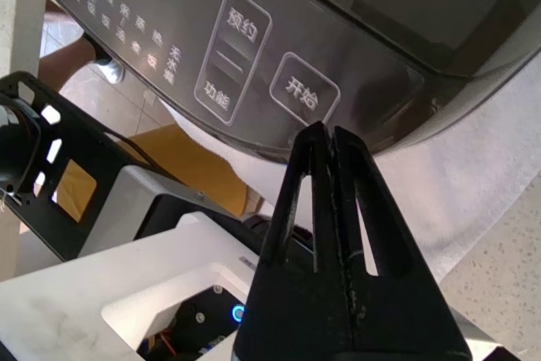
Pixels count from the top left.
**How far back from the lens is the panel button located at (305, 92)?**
About 148 millimetres.

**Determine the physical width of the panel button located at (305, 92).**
About 23 millimetres.

